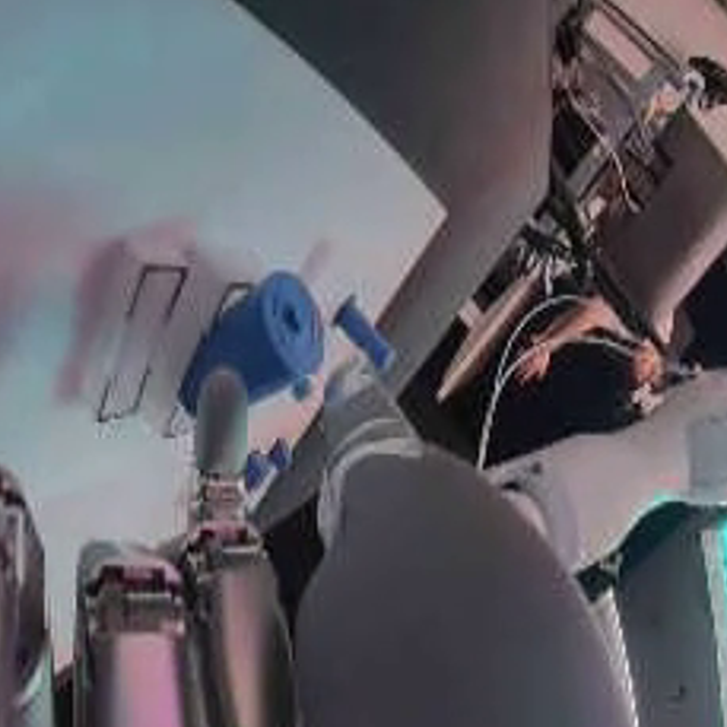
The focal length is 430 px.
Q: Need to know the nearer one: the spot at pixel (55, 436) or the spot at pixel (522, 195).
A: the spot at pixel (55, 436)
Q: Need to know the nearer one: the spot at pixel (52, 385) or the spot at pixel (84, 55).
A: the spot at pixel (84, 55)
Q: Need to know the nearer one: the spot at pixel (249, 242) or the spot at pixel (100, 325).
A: the spot at pixel (100, 325)
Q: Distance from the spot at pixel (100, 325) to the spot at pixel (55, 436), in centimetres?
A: 4.2cm
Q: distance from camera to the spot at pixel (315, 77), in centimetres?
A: 14.3cm
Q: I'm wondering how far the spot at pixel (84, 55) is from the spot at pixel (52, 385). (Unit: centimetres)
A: 8.7cm
